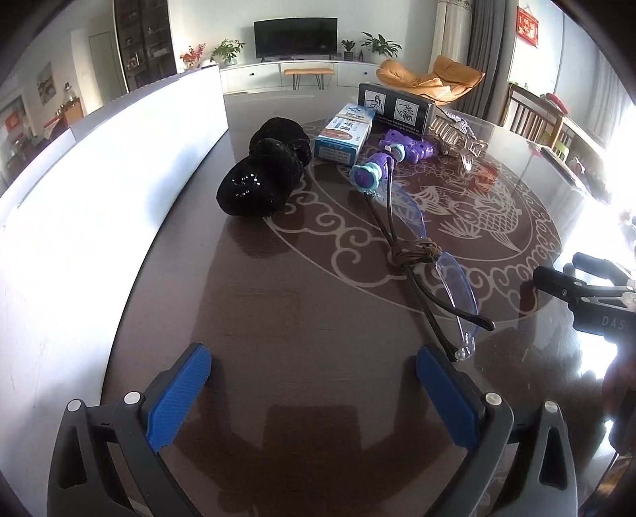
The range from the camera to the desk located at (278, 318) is 0.118 m.
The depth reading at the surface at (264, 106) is 0.326 m.
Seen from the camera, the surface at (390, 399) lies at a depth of 0.094 m.
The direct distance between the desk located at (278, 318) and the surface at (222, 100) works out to 0.278 m.
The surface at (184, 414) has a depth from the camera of 0.072 m.
